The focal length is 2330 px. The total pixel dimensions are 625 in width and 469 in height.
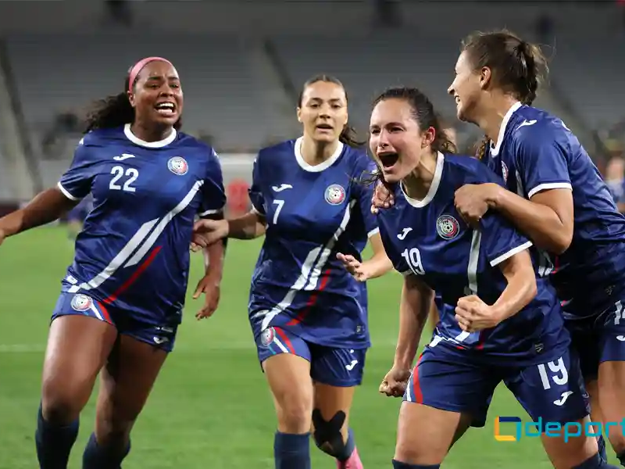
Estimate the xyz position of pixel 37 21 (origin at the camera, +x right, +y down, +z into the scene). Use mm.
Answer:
(-9152, -7076, 77619)

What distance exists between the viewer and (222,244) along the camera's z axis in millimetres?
12319

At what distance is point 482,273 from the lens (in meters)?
8.94

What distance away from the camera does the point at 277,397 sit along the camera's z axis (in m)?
11.3

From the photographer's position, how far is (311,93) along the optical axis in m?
12.1

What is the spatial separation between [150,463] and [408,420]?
4.74m

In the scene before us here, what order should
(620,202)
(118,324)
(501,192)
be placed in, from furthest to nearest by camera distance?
1. (620,202)
2. (118,324)
3. (501,192)

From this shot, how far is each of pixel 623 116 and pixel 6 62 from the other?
2062 centimetres

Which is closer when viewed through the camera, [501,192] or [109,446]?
[501,192]

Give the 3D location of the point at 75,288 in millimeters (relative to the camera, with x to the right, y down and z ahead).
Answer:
(-1162, 262, 11445)

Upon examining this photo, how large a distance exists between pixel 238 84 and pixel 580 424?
69595 mm

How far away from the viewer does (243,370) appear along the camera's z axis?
20.3 metres

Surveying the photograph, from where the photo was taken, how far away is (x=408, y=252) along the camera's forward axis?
9.21 m

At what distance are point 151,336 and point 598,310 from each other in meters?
2.79

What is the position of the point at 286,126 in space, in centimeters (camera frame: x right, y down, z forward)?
(-84, -348, 7495)

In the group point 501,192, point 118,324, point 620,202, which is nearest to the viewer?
point 501,192

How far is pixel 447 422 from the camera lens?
9.02 m

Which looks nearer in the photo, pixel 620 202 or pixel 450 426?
pixel 450 426

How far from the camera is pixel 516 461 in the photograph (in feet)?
45.4

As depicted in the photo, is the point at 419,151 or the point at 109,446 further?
the point at 109,446

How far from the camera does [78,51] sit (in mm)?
77164

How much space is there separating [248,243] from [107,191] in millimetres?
38902

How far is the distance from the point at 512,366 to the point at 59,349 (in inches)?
106
